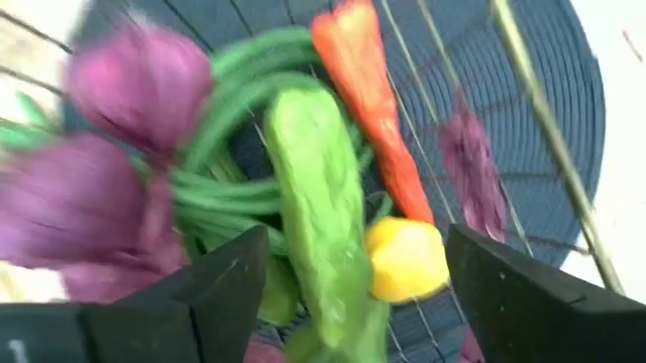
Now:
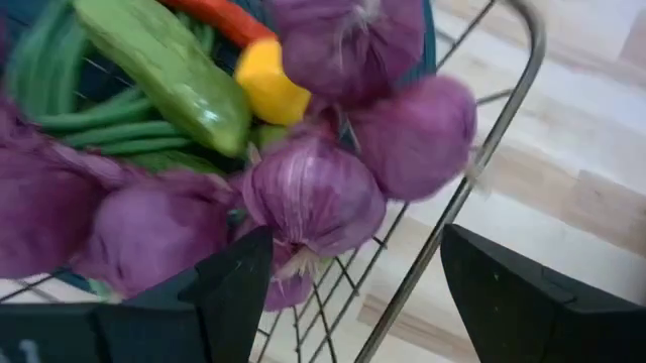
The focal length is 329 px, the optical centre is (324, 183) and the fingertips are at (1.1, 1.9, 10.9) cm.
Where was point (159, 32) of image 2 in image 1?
[335, 183]
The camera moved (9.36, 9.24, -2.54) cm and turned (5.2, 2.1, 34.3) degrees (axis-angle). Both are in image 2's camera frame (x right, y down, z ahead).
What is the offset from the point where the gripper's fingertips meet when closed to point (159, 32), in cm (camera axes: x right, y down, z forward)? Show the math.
Same point in image 1: (335, 183)
Lens distortion: small
With the camera's turn undone = (335, 183) rotated by (-5.2, -2.1, -34.3) degrees = (330, 208)
Shift in y = 208 - 32 = 176 px
Pixels from centre = 208 - 183 = 25 px
Depth = (focal length * move down - pixels from centre * move ahead) / shift = (329 * 9.24 - 25 * (-2.54)) / 176 = (3039.96 - (-63.5)) / 176 = 3103.46 / 176 = 17.6 cm
Right of the camera = (x - centre x) * depth / focal length = (159 - 324) * 17.6 / 329 = -8.8 cm
Down from the camera = (y - centre y) * depth / focal length = (32 - 183) * 17.6 / 329 = -8.1 cm
Offset = (right, down, depth) - fingertips = (-8.8, -8.1, 17.6) - (1.1, 1.9, 10.9) = (-9.9, -10.0, 6.7) cm
Is that point where the fingertips would close? no
